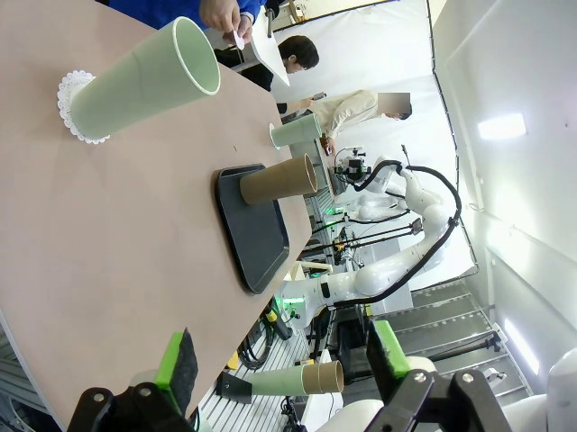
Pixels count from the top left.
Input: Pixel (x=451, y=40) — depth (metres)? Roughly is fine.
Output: 2.91 m
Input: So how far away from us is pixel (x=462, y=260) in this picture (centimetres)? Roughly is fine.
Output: 347 cm
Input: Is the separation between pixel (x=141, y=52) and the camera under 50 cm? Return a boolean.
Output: true
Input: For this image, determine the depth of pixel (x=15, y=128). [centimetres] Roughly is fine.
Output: 22 cm
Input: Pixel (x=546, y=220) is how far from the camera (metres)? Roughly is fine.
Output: 2.19 m
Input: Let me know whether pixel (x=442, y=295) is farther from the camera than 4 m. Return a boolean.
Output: true
